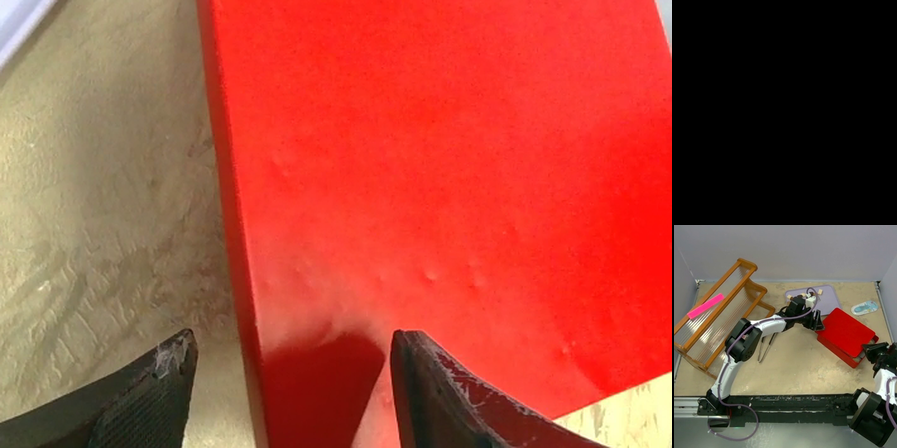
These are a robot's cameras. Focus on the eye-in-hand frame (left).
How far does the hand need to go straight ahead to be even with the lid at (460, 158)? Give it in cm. 6.1 cm.
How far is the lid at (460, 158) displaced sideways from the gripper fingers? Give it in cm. 4.9 cm right.
